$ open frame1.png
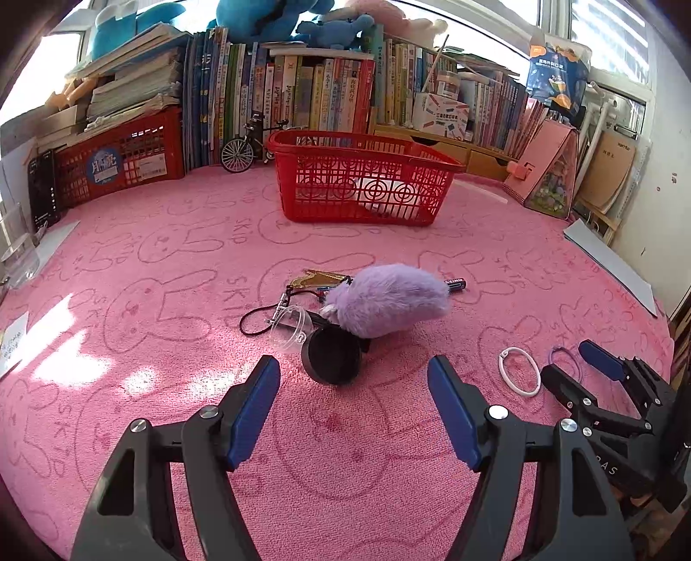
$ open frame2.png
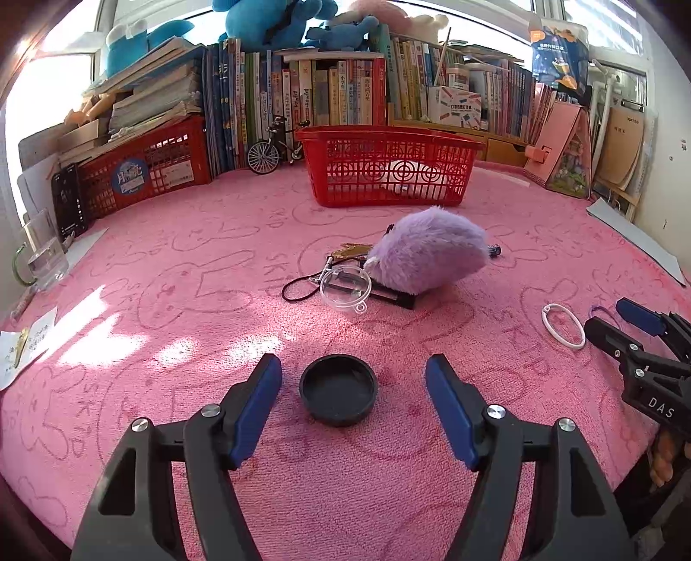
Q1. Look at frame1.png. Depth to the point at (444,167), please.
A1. 23.7 cm

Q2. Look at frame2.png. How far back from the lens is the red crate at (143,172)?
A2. 36.6 cm

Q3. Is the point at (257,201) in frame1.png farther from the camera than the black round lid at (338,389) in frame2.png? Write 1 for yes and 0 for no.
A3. 1

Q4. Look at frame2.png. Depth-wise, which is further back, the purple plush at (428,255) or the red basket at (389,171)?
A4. the red basket

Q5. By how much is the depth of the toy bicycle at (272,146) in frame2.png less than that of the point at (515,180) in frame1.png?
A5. 9.5 cm

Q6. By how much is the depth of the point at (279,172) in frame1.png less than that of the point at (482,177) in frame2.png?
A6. 20.2 cm

